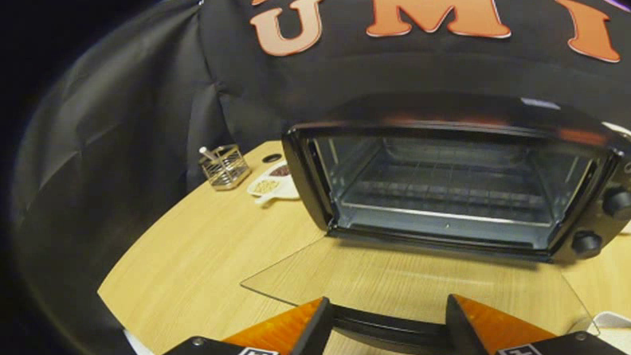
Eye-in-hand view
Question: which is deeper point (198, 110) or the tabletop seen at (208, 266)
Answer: Point (198, 110) is further away.

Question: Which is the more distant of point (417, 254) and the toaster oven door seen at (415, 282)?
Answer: Point (417, 254) is deeper.

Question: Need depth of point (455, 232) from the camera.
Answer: About 284 millimeters.

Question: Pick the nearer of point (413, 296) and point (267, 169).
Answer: The nearer one is point (413, 296).

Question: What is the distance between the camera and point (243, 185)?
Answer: Point (243, 185) sits about 729 millimeters away.

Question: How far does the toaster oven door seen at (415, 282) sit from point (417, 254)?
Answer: It comes to 53 millimeters.

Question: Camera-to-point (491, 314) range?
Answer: 87 millimeters or so.

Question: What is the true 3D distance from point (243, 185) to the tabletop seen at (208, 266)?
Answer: 328 millimeters or so.

